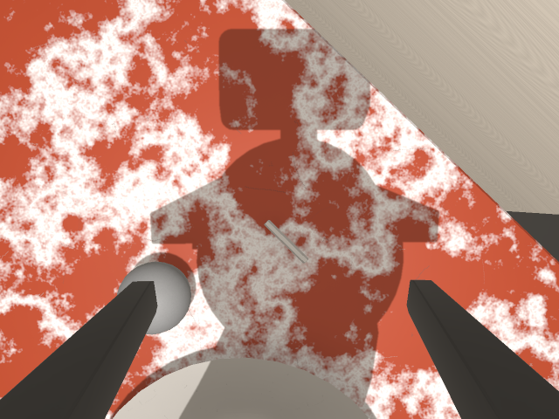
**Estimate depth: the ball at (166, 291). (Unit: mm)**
approx. 220 mm

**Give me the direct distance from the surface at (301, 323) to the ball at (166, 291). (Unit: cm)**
approx. 9.6 cm

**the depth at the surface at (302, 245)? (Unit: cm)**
approx. 25.8 cm

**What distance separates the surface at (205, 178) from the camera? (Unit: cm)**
approx. 25.7 cm

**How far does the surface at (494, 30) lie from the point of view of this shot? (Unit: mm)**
approx. 473 mm

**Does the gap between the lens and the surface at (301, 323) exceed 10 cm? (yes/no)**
yes

